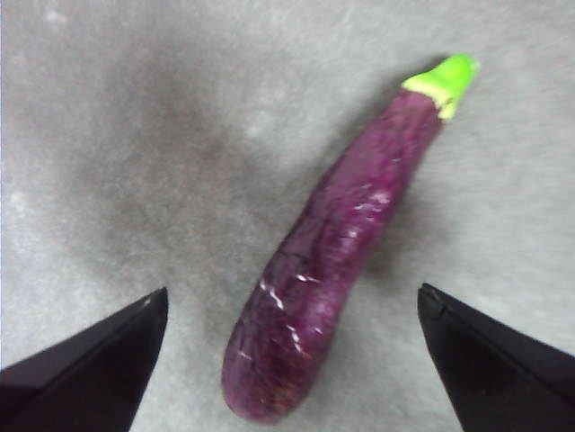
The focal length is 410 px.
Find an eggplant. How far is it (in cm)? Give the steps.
Pixel: (338, 247)
Endpoints: (241, 415), (422, 72)
Span in the image = sqrt((422 - 241)**2 + (415 - 72)**2) = 388 px
Physical span ~ 15.8 cm
Distance from the camera = focal length * physical span / span in the image = 410 * 15.8 / 388 = 16.7 cm
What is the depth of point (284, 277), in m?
0.16
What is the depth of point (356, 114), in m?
0.20
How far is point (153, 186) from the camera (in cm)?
22.0
